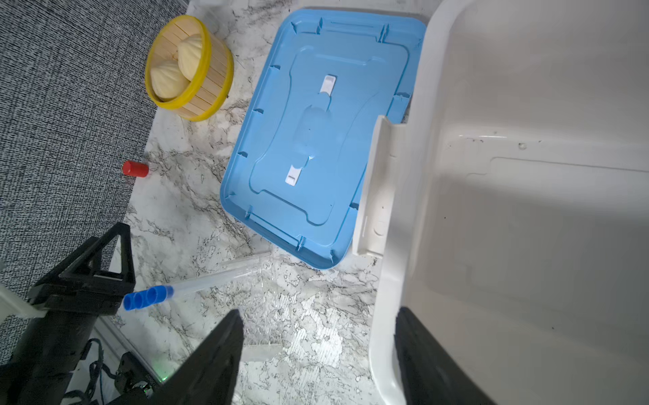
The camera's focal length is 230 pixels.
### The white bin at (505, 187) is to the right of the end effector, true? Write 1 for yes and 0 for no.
1

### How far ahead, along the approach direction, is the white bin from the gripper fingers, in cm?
16.1

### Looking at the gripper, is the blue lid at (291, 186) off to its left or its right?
left

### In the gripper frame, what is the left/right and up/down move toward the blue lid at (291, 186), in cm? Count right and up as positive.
-3.2, -6.0

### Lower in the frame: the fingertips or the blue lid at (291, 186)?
the fingertips

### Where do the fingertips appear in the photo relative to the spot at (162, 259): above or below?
below

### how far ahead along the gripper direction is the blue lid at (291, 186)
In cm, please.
25.8

